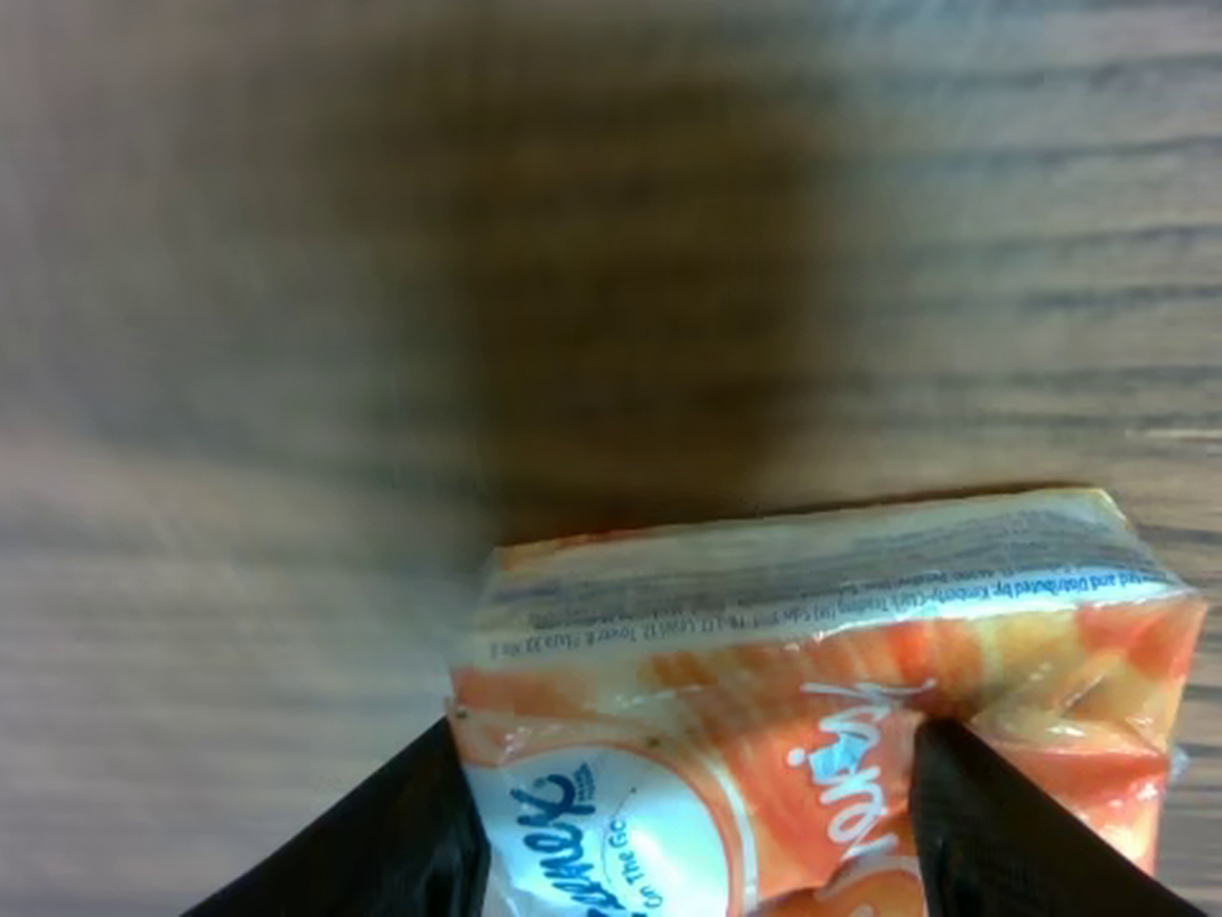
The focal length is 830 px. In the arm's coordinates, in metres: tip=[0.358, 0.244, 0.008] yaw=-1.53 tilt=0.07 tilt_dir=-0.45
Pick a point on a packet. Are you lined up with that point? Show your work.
Packet: at (709, 666)
Spot straight below the gripper: (709, 758)
Gap right in the image ≈ 0.000 m
Gap up in the image ≈ 0.017 m
Image right, in the arm's axes = (cos(yaw), sin(yaw)) = (cos(-1.53), sin(-1.53)) = (0.041, -0.999)
Image up, in the arm's axes = (-sin(yaw), cos(yaw)) = (0.999, 0.041)
Move = gap right × image right + gap up × image up = 0.000 × (0.041, -0.999) + 0.017 × (0.999, 0.041) = (0.017, 0.001) m
Goal = tip + move = (0.358, 0.244) + (0.017, 0.001) = (0.375, 0.245) m
Length of the move = √(0.017² + 0.001²) = 0.017 m
Lined up (within 0.02 m)? 0.017 < 0.02, so yes
